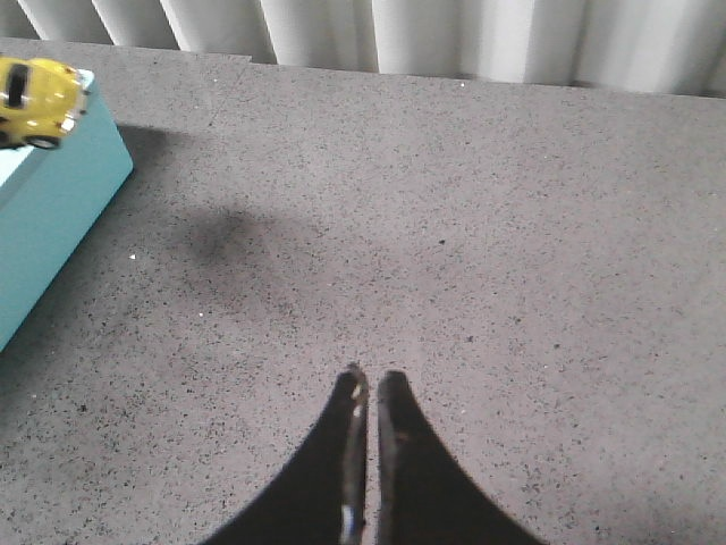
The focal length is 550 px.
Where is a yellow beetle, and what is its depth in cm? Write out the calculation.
Pixel: (41, 90)
Edge pixels: (43, 59), (43, 148)
Size in the image = 148 - 59 = 89 px
Real size ≈ 4.9 cm
Distance = focal length · real size / size in the image = 550 · 4.9 / 89 = 30.3 cm
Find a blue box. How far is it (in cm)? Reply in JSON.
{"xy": [57, 192], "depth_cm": 45.2}
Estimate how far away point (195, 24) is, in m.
0.648
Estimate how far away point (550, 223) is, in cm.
45.9
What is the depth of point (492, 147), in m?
0.519
